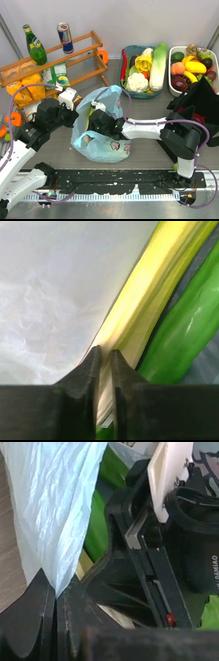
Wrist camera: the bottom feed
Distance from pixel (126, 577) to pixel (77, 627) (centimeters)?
17.2 cm
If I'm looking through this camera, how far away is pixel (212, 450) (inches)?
14.5 in
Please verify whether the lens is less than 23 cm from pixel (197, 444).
nope
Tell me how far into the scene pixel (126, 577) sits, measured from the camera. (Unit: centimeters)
25.5 cm
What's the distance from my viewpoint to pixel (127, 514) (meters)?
0.194 m
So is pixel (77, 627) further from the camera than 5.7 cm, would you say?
yep
